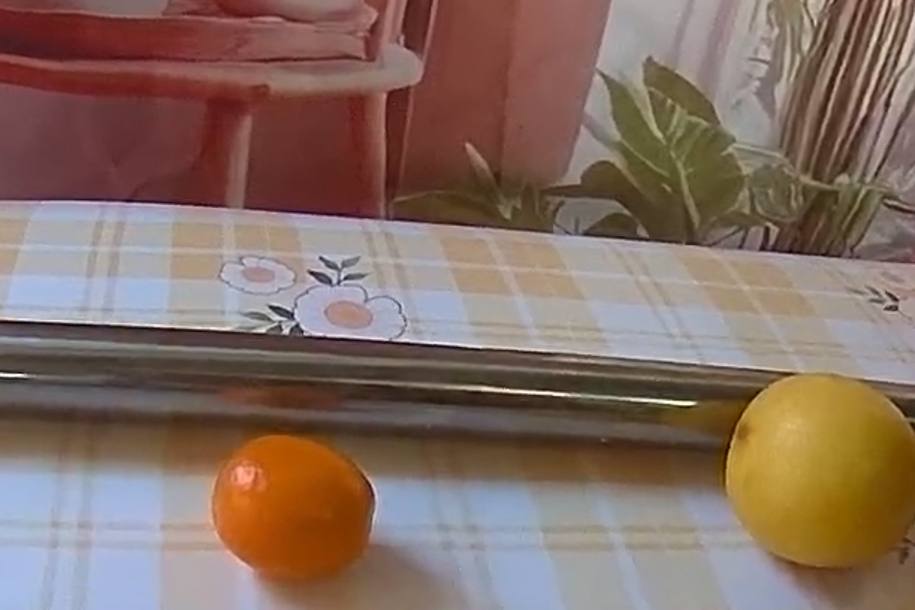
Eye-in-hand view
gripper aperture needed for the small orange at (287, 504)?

I'd put it at 4.0 centimetres.

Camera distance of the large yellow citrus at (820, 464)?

29.0 centimetres from the camera.

